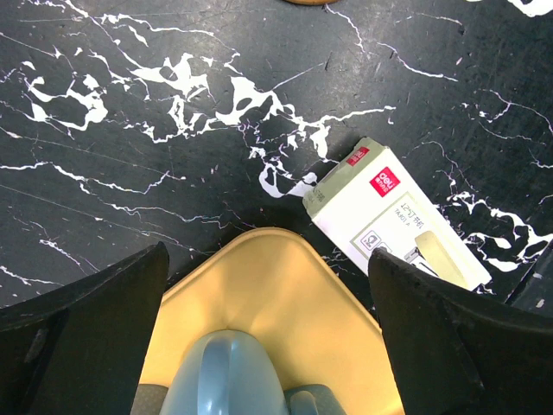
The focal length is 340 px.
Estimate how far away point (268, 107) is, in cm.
19.2
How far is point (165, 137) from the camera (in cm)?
19.3
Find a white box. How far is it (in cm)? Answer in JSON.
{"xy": [389, 217], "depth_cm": 18.4}
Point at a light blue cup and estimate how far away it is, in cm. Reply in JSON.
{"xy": [220, 380], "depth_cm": 16.5}
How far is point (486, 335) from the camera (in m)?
0.066
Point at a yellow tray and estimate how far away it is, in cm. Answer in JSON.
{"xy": [269, 295], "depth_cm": 23.3}
